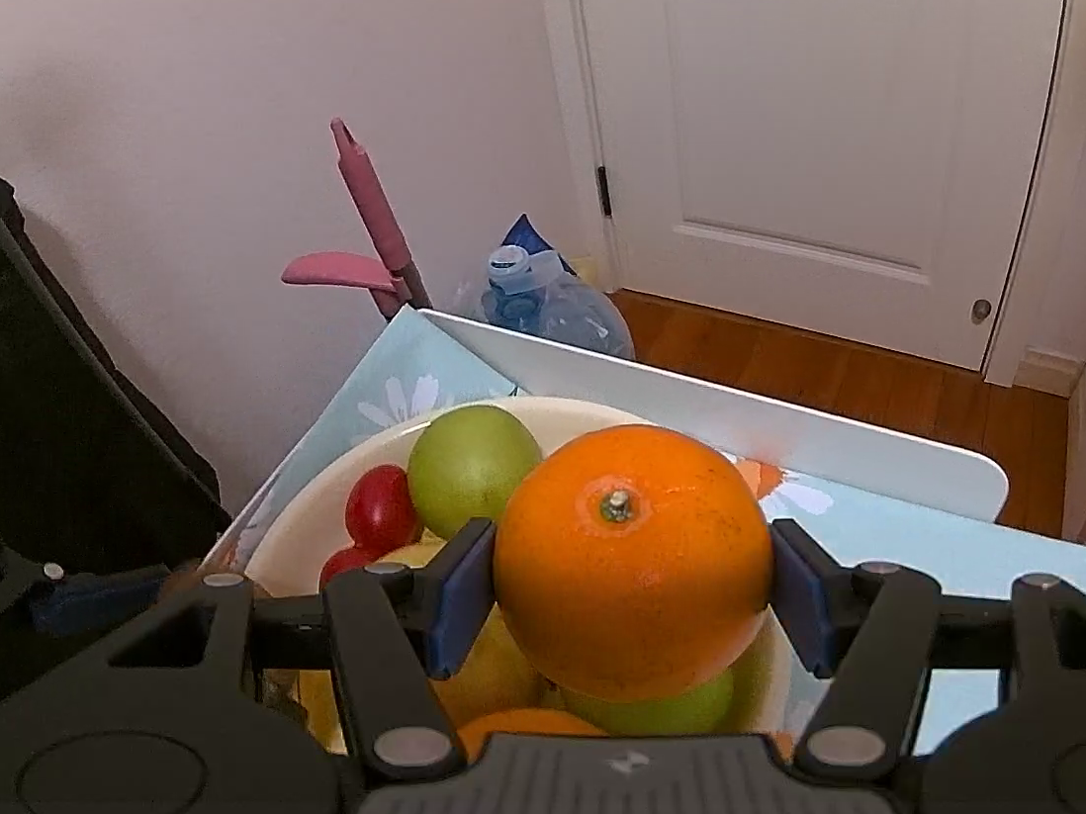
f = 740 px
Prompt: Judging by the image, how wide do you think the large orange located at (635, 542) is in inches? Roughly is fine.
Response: 2 inches, roughly.

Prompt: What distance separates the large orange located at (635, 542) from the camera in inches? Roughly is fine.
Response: I'd estimate 5 inches.

